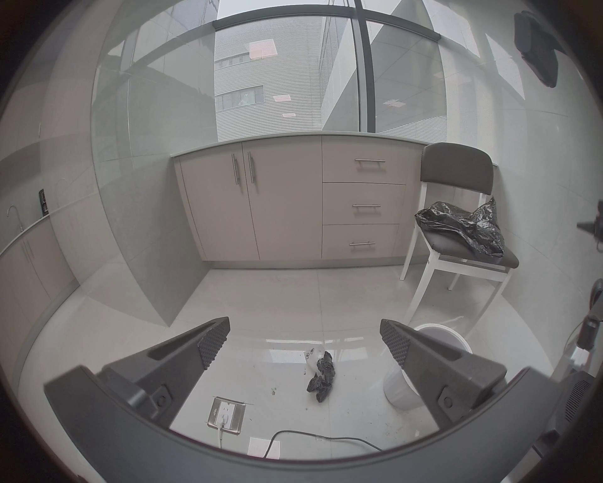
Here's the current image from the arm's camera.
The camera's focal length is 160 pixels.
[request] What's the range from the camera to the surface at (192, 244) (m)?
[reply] 0.902
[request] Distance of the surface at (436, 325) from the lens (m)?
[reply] 0.366
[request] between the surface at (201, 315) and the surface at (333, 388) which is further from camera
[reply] surface at (201, 315)
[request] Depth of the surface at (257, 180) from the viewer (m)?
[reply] 0.750
